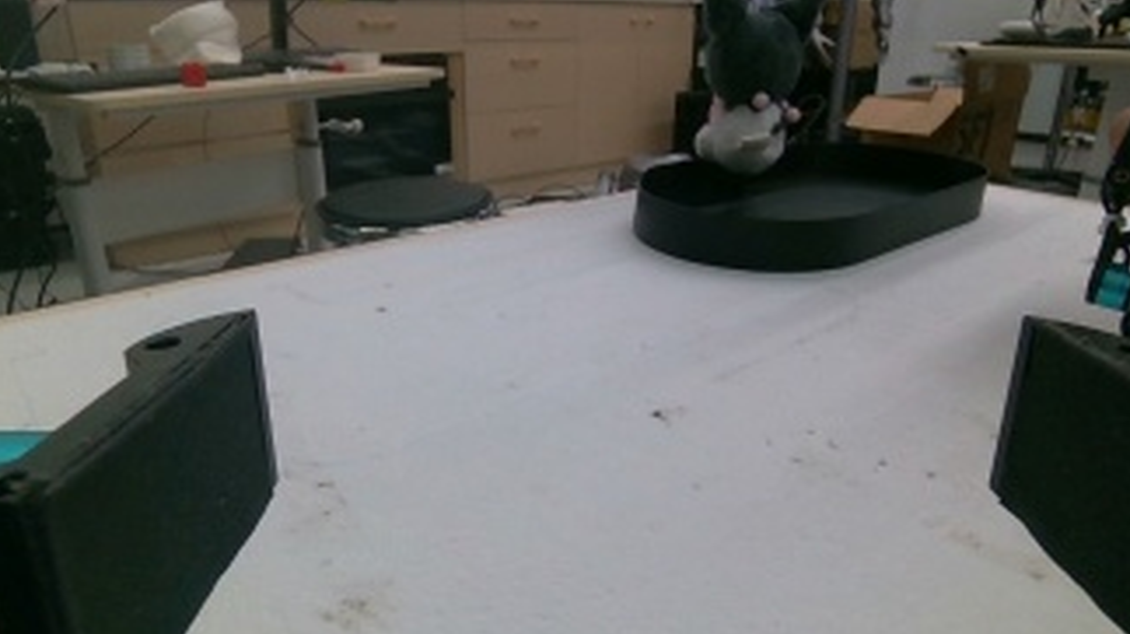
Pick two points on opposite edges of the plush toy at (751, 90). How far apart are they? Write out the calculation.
True span: about 11.4 cm
Edges: (744, 173), (760, 6)
Apparent span = sqrt((760 - 744)^2 + (173 - 6)^2) = 168 px
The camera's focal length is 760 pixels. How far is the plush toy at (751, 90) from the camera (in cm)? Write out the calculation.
Depth = focal length * true span / apparent span = 760 * 11.4 / 168 = 51.6 cm
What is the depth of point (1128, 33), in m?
1.845
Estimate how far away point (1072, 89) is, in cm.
275.3
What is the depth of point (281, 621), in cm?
18.0
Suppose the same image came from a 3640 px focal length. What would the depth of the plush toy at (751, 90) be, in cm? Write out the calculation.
Depth = focal length * true span / apparent span = 3640 * 11.4 / 168 = 247.0 cm
